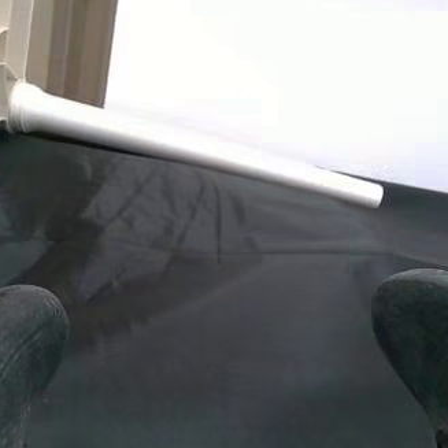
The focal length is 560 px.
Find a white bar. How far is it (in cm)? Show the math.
Location: (34, 111)
Edges: (10, 103), (372, 207)
Size in pixels = √((372 − 10)² + (207 − 103)²) = 377 px
Physical size ≈ 34.8 cm
Distance = focal length × physical size ÷ size in pixels = 560 × 34.8 ÷ 377 = 51.7 cm
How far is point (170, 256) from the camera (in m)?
0.320
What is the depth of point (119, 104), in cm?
61.3
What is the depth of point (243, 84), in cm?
58.7
